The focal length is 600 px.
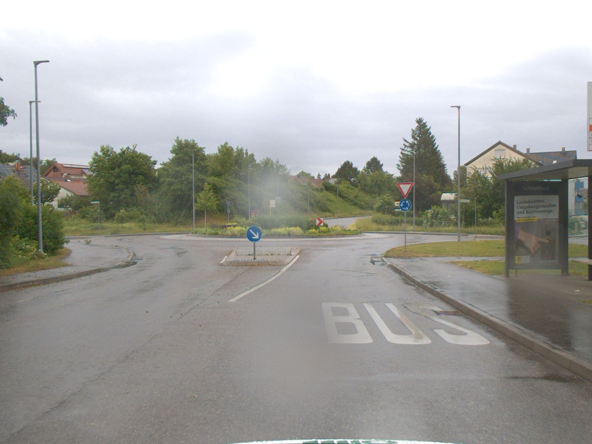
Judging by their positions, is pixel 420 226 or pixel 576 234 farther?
pixel 420 226

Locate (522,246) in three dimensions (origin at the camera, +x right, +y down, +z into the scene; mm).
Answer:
(5820, 615, 15133)

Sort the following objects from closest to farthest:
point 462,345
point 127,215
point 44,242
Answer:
point 462,345 → point 44,242 → point 127,215

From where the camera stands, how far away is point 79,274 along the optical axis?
1988 cm

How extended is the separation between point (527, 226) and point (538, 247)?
0.72 metres

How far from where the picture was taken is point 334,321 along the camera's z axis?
9590 mm

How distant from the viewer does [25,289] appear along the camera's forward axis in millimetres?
15841

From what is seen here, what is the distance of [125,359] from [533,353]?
497 cm

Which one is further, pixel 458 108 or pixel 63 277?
pixel 458 108

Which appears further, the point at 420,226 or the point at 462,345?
the point at 420,226

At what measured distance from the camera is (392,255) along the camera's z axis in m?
28.0

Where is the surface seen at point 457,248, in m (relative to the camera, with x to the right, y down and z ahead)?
(8.42, 1.34, 30.94)

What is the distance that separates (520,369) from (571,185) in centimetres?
1009

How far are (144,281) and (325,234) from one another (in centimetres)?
2714

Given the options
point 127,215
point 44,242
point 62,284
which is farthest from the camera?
point 127,215

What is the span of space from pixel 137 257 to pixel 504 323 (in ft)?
79.0

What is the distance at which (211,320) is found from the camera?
9863 millimetres

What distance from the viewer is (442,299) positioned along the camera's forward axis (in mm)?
12448

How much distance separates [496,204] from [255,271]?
51.2 metres

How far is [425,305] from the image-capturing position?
11.5m

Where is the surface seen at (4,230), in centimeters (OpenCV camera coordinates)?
(-926, 25, 1934)

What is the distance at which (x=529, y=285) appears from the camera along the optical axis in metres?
13.1

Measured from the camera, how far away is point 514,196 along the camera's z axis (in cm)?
1516
